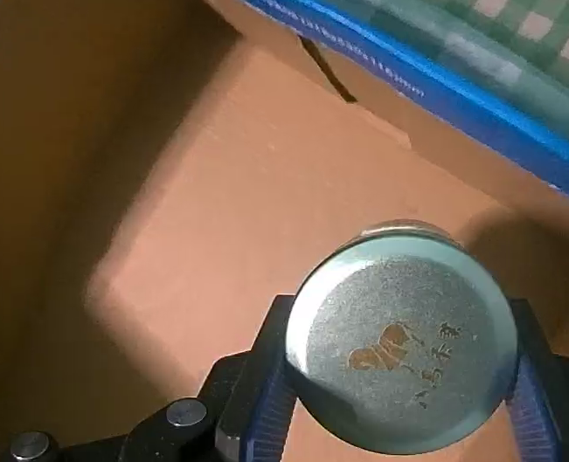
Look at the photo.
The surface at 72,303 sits 26.0 centimeters from the camera.
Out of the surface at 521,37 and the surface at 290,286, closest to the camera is the surface at 290,286.
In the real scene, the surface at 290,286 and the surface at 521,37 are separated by 44.9 centimeters, point to point.
